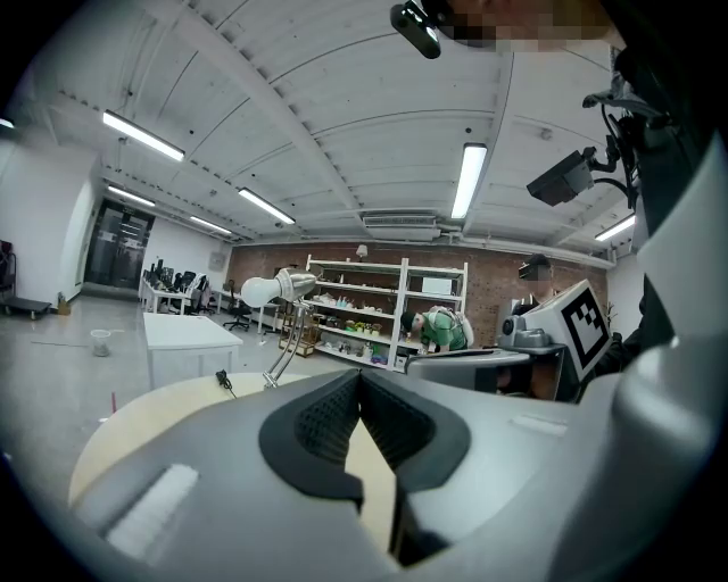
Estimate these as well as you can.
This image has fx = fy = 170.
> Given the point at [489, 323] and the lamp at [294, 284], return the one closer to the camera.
The lamp at [294, 284].
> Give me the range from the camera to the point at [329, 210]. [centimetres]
It's about 340.7 cm away.
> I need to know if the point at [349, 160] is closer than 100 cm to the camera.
No.
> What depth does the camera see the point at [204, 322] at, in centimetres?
The depth is 120.4 cm.
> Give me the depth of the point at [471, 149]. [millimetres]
1069 mm, roughly.
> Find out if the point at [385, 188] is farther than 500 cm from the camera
No.
